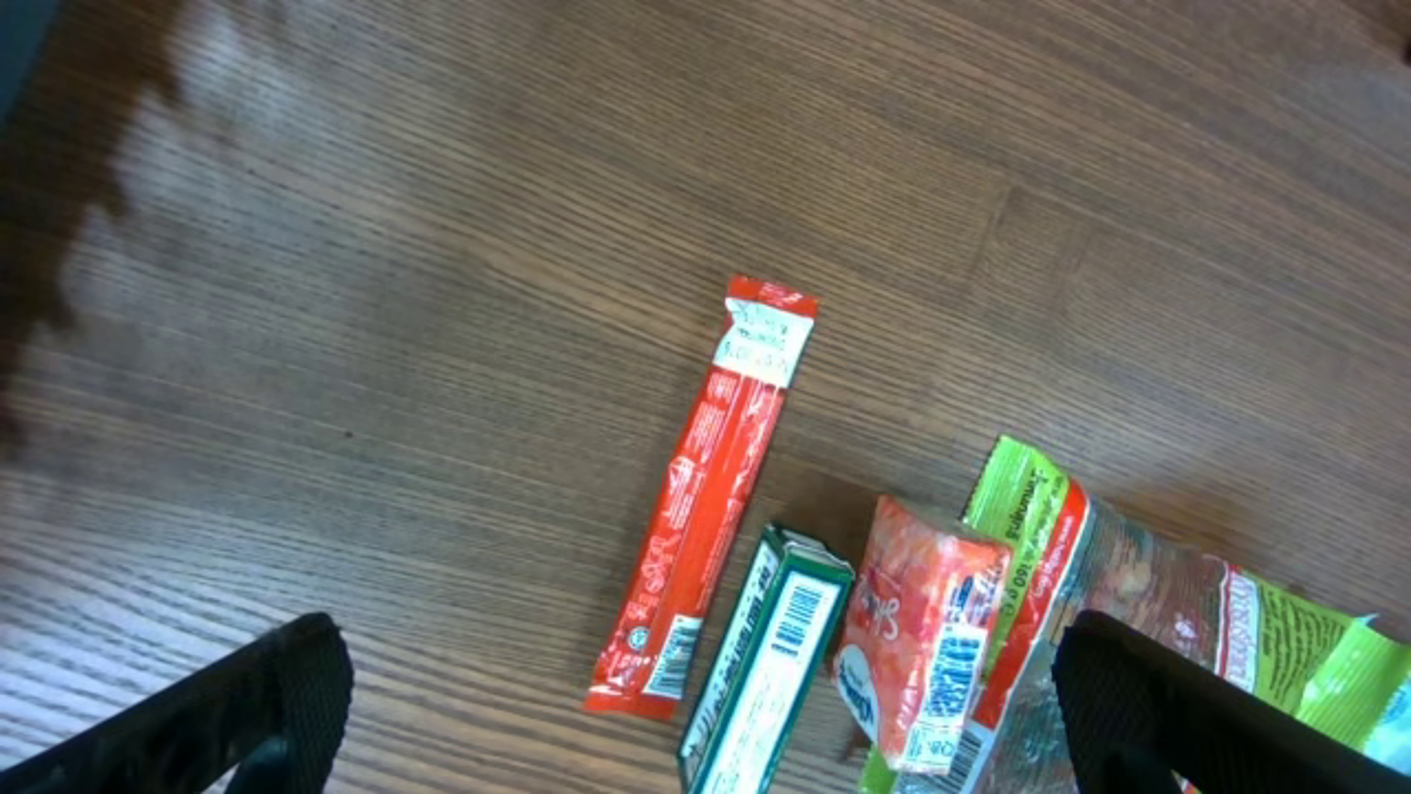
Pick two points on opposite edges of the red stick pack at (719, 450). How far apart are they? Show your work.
Real size ≈ 15.4 cm
Edges: (628, 711), (778, 285)
Size in pixels = √((778 - 628)² + (711 - 285)²) = 452 px
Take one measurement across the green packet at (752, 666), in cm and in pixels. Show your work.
Real size ≈ 3.2 cm
Edges: (718, 653), (806, 688)
Size in pixels = √((806 - 718)² + (688 - 653)²) = 95 px
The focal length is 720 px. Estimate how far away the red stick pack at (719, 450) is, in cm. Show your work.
Depth = focal length × real size / size in pixels = 720 × 15.4 / 452 = 24.5 cm
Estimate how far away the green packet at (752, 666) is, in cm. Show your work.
Depth = focal length × real size / size in pixels = 720 × 3.2 / 95 = 24.3 cm
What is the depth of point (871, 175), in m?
0.246
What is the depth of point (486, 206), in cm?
22.4
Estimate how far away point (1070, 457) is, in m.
0.273
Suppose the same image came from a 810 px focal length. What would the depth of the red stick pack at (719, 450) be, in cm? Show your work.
Depth = focal length × real size / size in pixels = 810 × 15.4 / 452 = 27.6 cm
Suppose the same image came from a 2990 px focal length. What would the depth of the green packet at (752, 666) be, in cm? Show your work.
Depth = focal length × real size / size in pixels = 2990 × 3.2 / 95 = 100.7 cm
